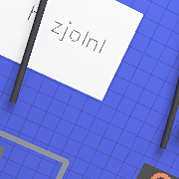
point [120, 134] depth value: 300 millimeters
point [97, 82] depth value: 293 millimeters
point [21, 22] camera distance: 286 millimeters
